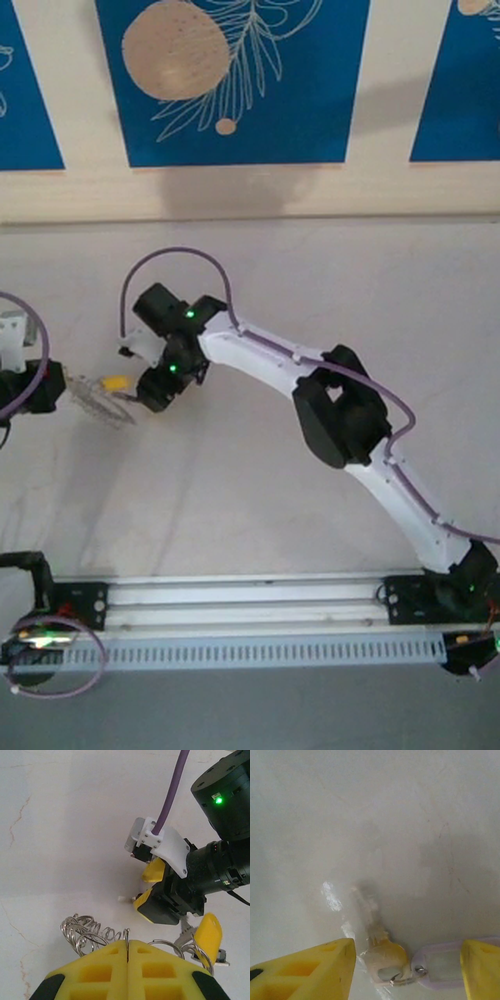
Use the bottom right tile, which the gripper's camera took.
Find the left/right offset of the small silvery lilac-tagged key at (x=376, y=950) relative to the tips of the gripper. 0.015 m left
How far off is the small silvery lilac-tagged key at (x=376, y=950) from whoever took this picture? ~0.097 m
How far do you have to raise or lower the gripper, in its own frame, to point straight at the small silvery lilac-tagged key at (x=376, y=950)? 0.004 m down
